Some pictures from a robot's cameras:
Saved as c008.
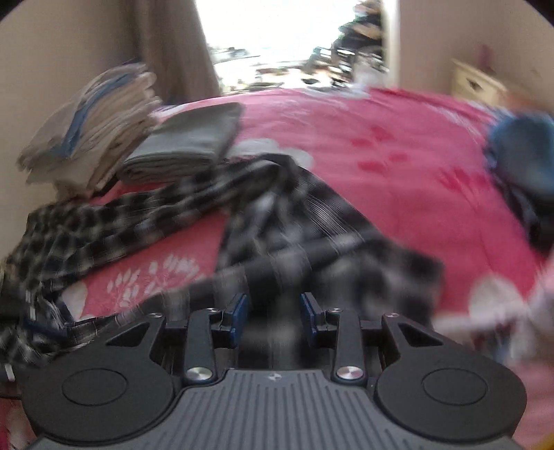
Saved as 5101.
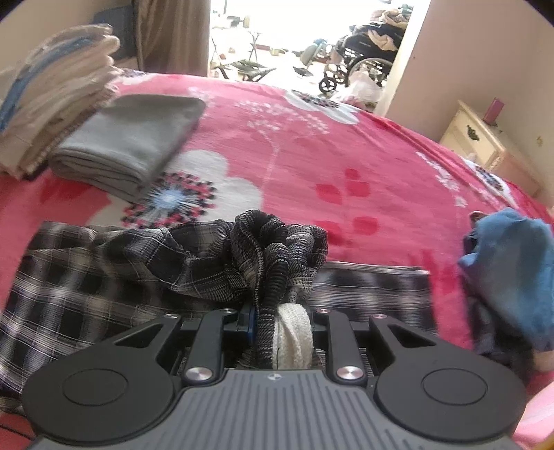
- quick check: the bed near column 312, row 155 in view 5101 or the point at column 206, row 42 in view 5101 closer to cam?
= bed near column 312, row 155 in view 5101
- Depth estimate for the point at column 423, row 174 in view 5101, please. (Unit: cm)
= 50.9
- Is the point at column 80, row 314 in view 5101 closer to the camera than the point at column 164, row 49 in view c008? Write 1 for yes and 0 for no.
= 1
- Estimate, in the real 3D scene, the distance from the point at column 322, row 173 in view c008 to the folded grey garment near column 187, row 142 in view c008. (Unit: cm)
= 27.0
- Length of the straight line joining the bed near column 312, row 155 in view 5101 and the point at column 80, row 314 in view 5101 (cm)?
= 43.0
